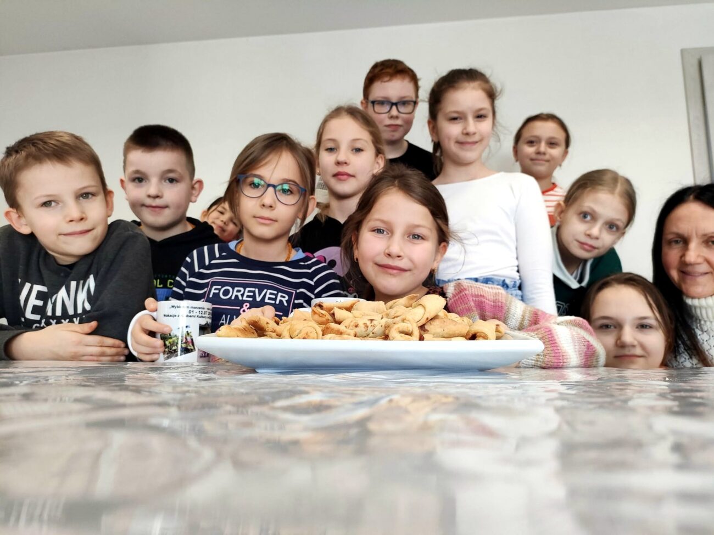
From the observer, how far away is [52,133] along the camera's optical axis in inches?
46.9

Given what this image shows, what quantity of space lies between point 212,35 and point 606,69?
2.24 m

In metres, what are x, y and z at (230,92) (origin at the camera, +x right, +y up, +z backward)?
(-0.75, 1.05, -3.37)

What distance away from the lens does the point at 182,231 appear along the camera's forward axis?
1.81 meters

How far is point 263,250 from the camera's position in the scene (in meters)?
1.29

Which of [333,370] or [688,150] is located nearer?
[333,370]

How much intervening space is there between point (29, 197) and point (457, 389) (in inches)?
44.3

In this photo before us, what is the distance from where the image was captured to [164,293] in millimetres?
1582

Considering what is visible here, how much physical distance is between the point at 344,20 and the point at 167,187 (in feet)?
6.25

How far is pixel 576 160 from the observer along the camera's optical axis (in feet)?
9.95

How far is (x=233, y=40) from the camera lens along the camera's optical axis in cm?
338

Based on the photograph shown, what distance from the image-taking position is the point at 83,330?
0.96m

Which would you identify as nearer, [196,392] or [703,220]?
[196,392]

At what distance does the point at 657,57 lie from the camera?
9.86 ft

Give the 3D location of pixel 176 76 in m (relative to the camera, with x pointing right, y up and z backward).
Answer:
(-1.10, 1.16, -3.44)

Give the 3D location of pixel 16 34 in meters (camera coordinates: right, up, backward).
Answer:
(-2.03, 1.39, -3.37)

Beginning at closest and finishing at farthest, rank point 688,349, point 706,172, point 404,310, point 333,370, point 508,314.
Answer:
point 333,370 → point 404,310 → point 508,314 → point 688,349 → point 706,172

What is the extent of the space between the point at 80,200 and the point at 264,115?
7.54 ft

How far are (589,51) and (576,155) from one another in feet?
1.84

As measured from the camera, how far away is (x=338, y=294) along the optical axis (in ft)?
3.96

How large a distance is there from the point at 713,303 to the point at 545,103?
2.08 m

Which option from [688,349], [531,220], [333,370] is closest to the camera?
[333,370]

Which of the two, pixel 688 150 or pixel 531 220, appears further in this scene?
pixel 688 150
